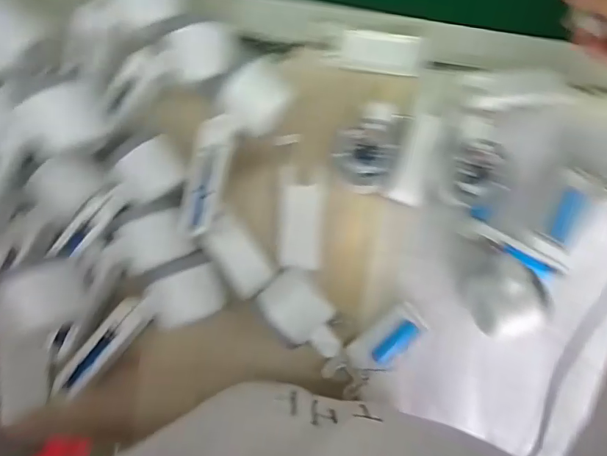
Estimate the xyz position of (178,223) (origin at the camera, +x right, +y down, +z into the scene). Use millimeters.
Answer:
(-107, -4, 372)

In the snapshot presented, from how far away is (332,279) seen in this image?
427 mm

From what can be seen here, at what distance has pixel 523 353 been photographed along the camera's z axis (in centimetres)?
43.7

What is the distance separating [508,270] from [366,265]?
0.419 feet

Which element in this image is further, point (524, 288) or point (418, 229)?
point (418, 229)

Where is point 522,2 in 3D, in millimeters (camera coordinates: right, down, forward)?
(281, -290, 562)

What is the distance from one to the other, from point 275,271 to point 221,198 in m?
0.085

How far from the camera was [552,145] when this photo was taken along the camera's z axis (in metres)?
0.437

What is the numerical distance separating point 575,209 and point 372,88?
8.98 inches

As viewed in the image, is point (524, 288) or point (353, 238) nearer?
point (524, 288)

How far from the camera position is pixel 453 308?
432 mm

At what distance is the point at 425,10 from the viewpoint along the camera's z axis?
1.993 feet

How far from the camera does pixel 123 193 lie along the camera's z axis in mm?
383

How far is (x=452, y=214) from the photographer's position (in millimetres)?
426

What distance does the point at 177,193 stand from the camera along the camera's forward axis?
14.78 inches

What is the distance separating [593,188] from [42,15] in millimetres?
527

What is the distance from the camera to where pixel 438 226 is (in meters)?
0.429

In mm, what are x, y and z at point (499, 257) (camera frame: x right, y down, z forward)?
(172, 26, 384)

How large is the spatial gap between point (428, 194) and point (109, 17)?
32.5 centimetres

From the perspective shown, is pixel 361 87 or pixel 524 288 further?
pixel 361 87

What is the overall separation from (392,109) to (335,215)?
0.113 m
